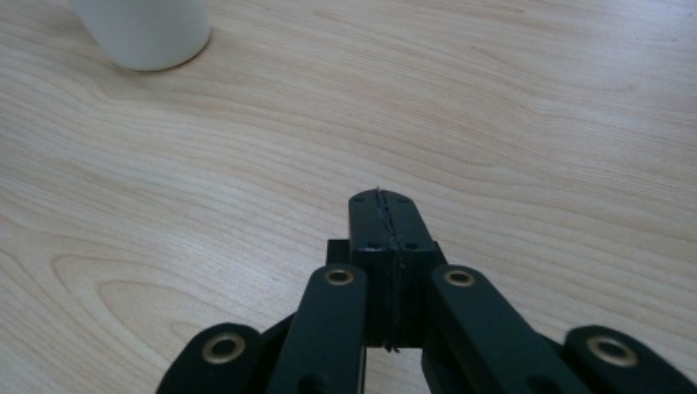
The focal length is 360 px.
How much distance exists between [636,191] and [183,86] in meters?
0.252

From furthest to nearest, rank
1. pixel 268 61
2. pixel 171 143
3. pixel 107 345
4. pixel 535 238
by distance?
pixel 268 61 > pixel 171 143 > pixel 535 238 > pixel 107 345

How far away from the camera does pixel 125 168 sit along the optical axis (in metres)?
0.183

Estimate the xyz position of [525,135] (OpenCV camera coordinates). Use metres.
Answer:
(0.095, -0.033, 0.189)

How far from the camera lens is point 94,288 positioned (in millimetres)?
148

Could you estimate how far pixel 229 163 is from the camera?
18.4cm

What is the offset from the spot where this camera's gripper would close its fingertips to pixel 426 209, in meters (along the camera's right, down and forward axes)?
(0.028, -0.003, 0.053)

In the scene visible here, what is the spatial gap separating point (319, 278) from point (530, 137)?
162mm

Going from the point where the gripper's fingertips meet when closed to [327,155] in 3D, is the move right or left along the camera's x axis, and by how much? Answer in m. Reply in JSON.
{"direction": "left", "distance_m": 0.019}

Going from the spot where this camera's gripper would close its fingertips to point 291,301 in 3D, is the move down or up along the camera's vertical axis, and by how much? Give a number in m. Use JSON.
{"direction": "down", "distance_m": 0.033}

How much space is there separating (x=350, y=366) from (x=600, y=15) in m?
0.307

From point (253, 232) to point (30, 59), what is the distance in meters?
0.214

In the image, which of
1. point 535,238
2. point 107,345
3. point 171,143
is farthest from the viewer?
point 171,143

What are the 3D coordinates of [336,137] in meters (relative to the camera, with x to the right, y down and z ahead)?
(-0.006, -0.033, 0.192)

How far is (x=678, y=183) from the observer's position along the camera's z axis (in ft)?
0.557

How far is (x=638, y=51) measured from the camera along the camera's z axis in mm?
225

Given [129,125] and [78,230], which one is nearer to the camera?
[78,230]

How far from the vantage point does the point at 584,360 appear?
5.3cm

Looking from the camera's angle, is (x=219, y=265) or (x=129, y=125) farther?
(x=129, y=125)

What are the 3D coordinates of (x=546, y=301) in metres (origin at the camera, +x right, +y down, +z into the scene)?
(0.079, 0.041, 0.140)

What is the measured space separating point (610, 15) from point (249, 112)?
25.7 cm

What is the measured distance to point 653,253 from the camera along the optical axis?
0.494ft

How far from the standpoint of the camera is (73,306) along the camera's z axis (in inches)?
5.68

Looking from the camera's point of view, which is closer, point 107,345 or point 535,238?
point 107,345

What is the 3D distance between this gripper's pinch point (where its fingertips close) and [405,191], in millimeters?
63

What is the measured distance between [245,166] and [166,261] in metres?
0.058

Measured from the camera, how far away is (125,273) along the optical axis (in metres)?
0.152
